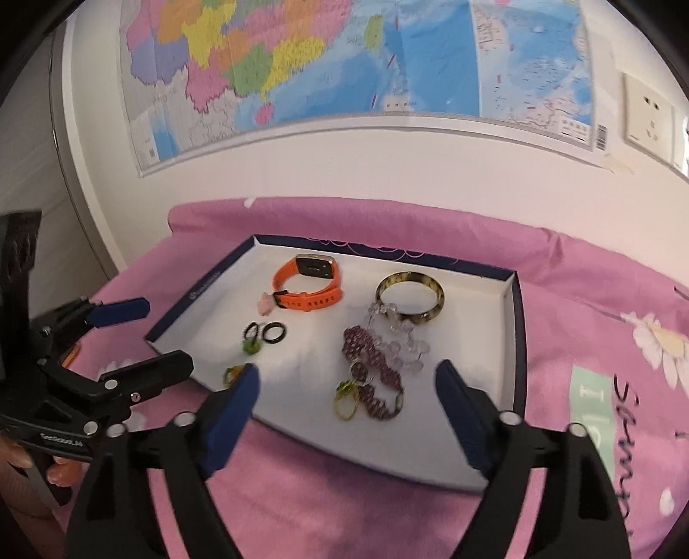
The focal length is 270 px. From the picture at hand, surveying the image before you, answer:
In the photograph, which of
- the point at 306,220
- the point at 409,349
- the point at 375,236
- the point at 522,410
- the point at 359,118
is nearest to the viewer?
the point at 522,410

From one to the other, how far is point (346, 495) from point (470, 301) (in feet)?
0.612

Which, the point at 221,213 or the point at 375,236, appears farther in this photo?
the point at 221,213

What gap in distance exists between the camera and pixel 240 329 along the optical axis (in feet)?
0.756

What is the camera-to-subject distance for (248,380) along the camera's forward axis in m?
0.094

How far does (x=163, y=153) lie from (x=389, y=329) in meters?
0.600

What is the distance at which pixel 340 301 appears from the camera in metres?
0.241

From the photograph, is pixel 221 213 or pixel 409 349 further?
pixel 221 213

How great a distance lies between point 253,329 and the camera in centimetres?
22.9

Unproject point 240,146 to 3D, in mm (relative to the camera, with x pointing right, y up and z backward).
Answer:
(-166, 238, -343)

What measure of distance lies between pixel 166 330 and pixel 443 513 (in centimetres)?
27.0

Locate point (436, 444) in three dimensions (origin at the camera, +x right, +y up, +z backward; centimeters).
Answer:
(5.6, -9.0, -13.7)

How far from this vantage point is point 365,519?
0.356 ft

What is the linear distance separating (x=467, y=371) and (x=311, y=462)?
0.124 meters

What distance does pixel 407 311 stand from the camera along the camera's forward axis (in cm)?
22.1

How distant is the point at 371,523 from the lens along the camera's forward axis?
0.106 meters

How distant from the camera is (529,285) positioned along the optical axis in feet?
0.715

